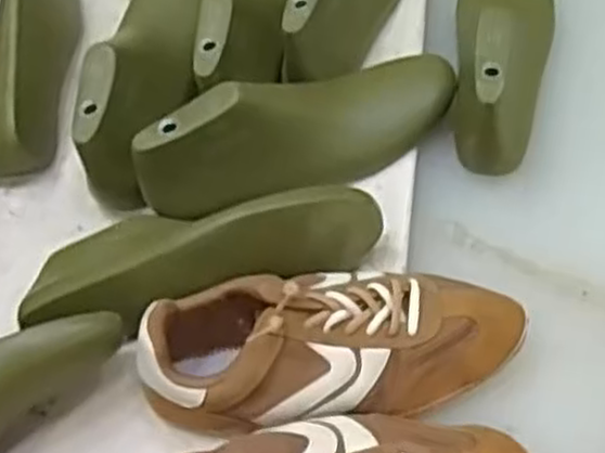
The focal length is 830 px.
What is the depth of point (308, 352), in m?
0.519
